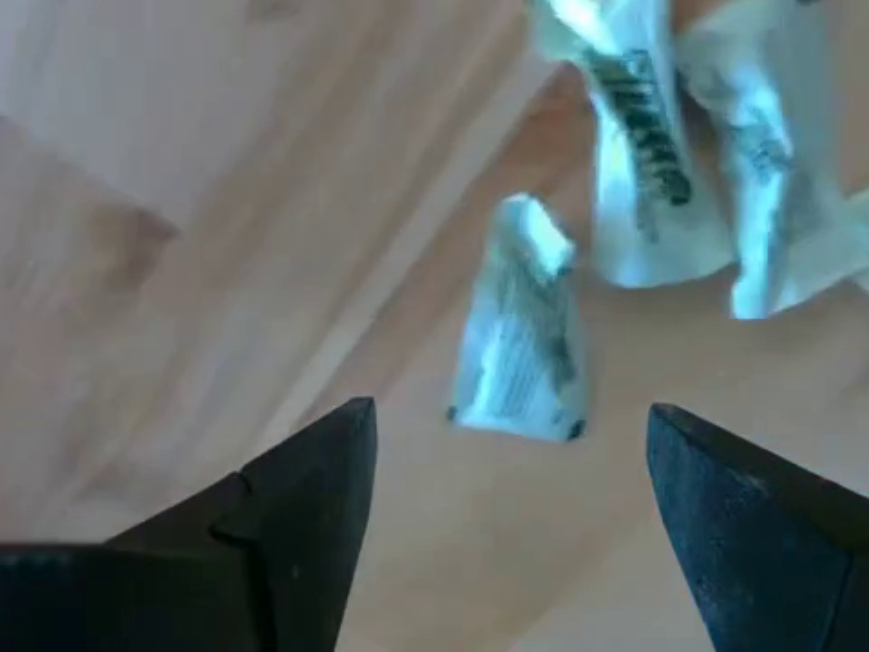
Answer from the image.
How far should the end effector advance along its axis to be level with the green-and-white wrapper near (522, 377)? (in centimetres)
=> The green-and-white wrapper near (522, 377) is 2.1 cm ahead.
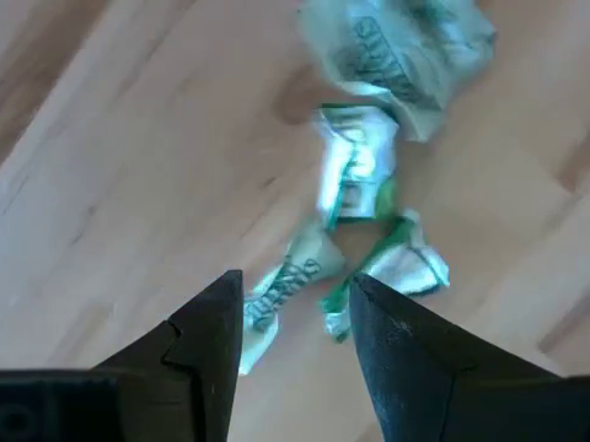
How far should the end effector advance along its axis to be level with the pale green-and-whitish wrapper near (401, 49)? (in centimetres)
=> The pale green-and-whitish wrapper near (401, 49) is 4.5 cm ahead.
